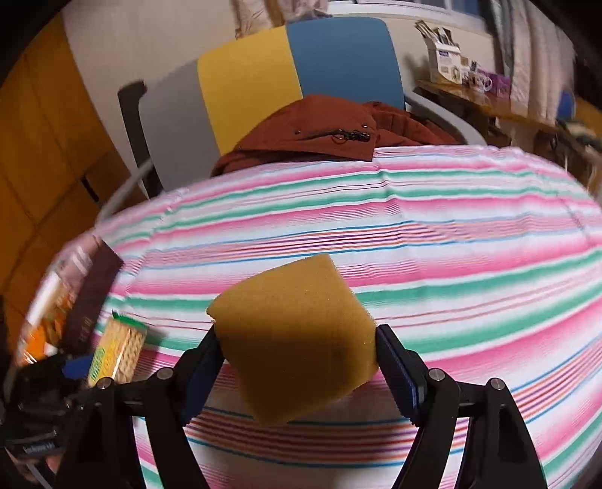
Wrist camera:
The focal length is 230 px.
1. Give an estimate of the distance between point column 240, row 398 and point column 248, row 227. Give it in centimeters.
I get 19.0 cm.
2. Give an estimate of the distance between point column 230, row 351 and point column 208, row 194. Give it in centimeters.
I get 31.9 cm.
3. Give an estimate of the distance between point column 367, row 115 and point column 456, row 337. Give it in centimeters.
I get 34.7 cm.
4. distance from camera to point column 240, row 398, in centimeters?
Close to 14.6 cm.
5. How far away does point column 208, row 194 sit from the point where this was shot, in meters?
0.351 m or so.
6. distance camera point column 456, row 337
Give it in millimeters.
About 138 mm.
